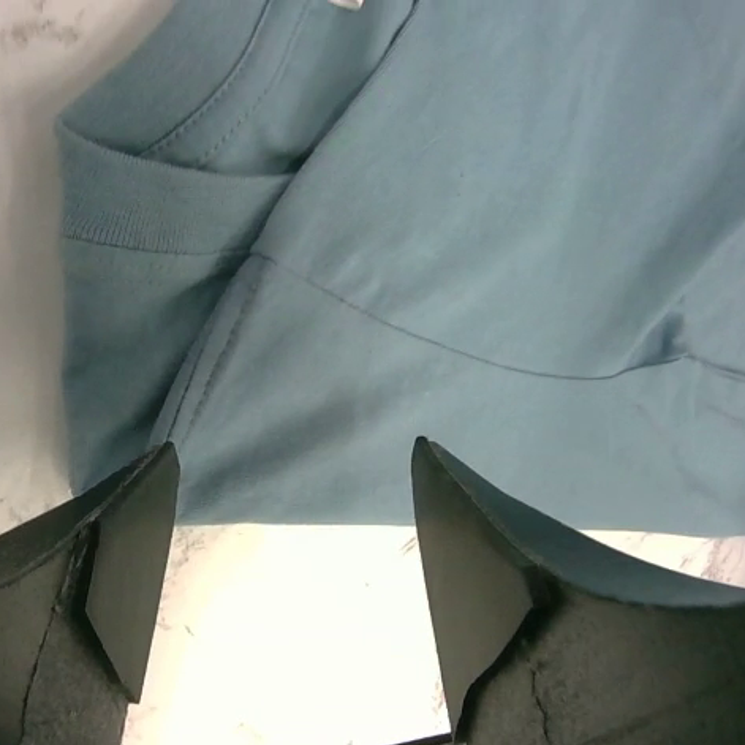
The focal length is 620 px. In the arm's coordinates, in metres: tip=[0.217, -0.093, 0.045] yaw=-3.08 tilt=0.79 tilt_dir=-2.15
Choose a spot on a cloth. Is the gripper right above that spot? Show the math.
Cloth: at (491, 228)
Going straight down, the gripper lands at: (230, 420)
Offset right in the picture ≈ 0.099 m
Offset up in the picture ≈ 0.051 m
Picture right, in the arm's axes = (cos(yaw), sin(yaw)) = (cos(-3.08), sin(-3.08)) = (-0.998, -0.062)
Picture up, in the arm's axes = (-sin(yaw), cos(yaw)) = (0.062, -0.998)
Move = offset right × picture right + offset up × picture up = 0.099 × (-0.998, -0.062) + 0.051 × (0.062, -0.998) = (-0.096, -0.057) m
Target = tip + move = (0.217, -0.093) + (-0.096, -0.057) = (0.121, -0.150) m
Length of the move = √((-0.096)² + (-0.057)²) = 0.112 m
Lined up (within 0.02 m)? 0.112 ≥ 0.02, so no
